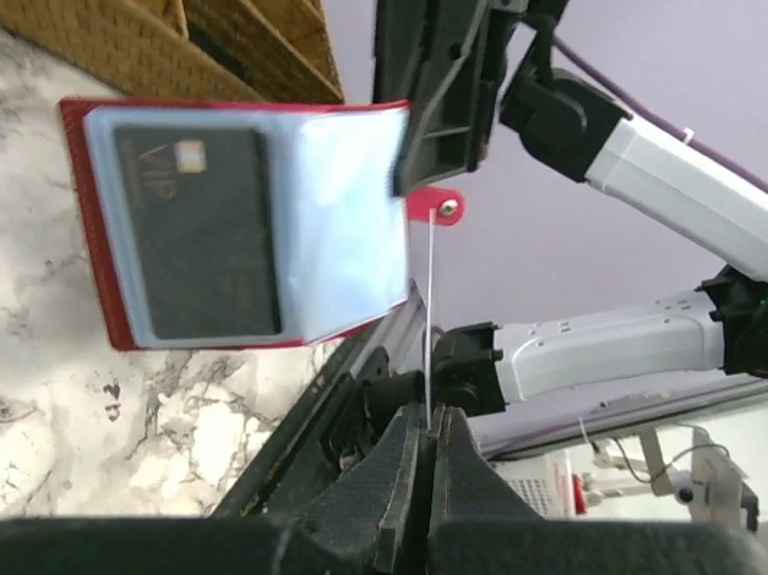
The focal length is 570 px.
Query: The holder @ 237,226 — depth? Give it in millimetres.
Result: Around 222 mm
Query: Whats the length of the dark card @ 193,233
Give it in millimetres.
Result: Around 84 mm
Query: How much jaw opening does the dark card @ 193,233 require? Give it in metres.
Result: Around 0.053 m
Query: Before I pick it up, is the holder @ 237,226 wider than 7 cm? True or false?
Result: True
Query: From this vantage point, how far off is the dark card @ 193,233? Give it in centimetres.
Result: Around 22.0 cm
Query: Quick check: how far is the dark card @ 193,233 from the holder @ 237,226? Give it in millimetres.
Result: Around 18 mm
